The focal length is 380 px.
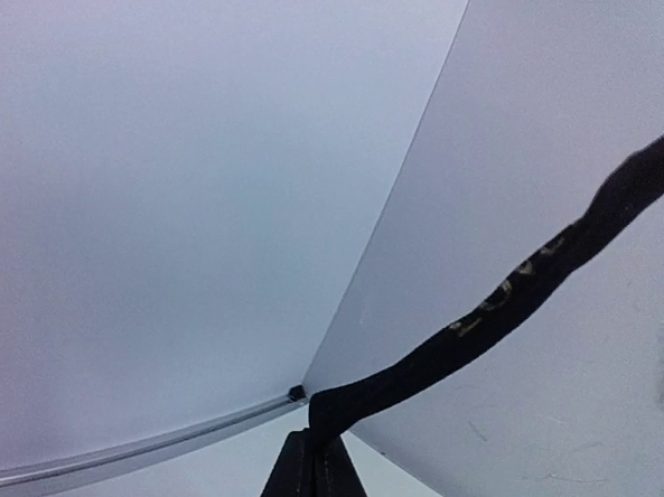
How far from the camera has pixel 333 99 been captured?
0.408m

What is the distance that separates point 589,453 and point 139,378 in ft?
1.994

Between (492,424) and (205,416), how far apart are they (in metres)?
0.419

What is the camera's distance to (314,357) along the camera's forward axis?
26.23 inches

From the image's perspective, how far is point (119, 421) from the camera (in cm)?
35.0

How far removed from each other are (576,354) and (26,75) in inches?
25.88

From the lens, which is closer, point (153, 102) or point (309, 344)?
point (153, 102)

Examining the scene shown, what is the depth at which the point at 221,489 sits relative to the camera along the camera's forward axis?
36.0cm

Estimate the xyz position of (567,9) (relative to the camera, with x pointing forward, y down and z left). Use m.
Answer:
(0.469, -0.398, -0.398)

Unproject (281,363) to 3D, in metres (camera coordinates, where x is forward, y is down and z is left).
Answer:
(0.584, 0.182, 0.079)

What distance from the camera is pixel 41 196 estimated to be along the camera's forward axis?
0.685 ft

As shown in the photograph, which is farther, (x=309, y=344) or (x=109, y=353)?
(x=309, y=344)

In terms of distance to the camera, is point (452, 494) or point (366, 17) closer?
point (366, 17)

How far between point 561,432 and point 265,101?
0.577 m

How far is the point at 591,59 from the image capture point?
1.488 feet

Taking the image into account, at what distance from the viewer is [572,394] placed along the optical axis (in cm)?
44.5

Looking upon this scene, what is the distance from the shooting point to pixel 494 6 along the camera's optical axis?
538 millimetres

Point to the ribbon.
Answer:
[506,291]
